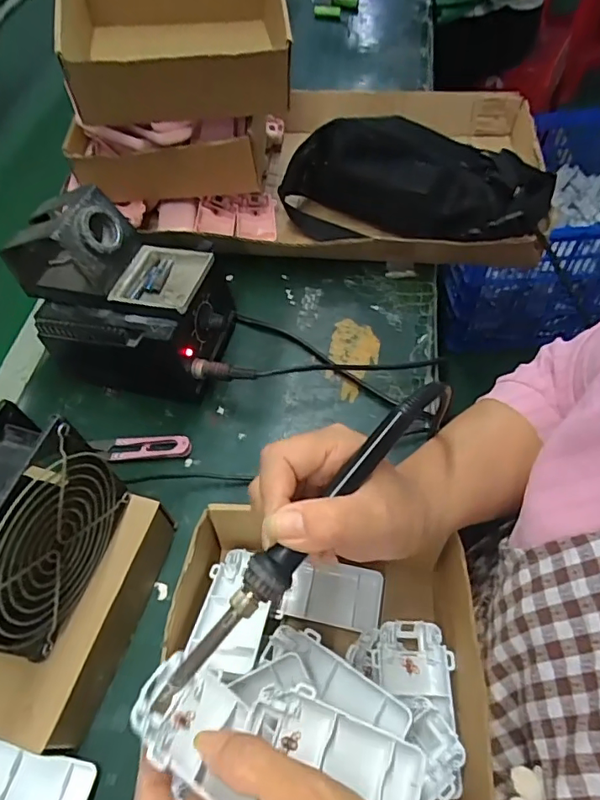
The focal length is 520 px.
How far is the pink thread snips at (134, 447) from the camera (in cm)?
46.5
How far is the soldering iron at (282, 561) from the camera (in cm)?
25.6
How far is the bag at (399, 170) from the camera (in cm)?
59.1
